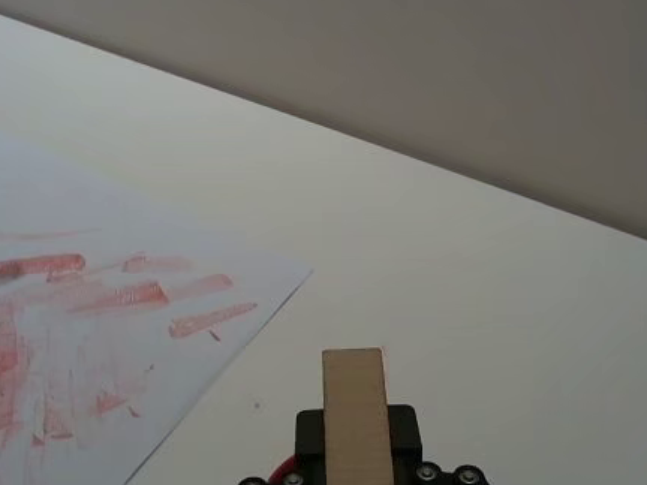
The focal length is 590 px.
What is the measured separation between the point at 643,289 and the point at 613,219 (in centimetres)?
7.8

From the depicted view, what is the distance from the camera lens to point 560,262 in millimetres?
327

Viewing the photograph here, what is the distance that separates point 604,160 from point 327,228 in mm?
183

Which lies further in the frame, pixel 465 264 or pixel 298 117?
pixel 298 117

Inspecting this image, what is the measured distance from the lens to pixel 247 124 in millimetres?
418

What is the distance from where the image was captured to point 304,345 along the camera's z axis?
266 mm

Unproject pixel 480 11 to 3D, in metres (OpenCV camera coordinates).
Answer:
(0.094, -0.139, 0.358)

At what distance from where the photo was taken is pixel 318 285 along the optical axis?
29.6 centimetres

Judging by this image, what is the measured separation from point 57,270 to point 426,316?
18.1 cm

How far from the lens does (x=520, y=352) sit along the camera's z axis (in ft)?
0.899

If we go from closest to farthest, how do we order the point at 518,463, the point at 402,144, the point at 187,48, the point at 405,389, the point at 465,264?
the point at 518,463 → the point at 405,389 → the point at 465,264 → the point at 402,144 → the point at 187,48

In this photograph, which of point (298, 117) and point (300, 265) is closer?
point (300, 265)

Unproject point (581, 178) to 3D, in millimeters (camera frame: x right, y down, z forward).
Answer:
(167, -41, 376)

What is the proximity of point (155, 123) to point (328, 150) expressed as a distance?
0.392ft

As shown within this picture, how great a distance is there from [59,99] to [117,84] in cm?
4.4

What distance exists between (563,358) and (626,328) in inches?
1.79

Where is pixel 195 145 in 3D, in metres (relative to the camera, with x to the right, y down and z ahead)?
(-0.083, -0.062, 0.389)

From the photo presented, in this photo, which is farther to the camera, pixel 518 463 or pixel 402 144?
pixel 402 144

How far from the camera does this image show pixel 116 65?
18.63 inches

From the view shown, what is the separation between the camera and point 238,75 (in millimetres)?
455

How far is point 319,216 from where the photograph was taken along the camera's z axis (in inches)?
13.41

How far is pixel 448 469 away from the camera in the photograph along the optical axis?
22.2cm

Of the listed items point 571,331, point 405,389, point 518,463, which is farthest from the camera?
point 571,331
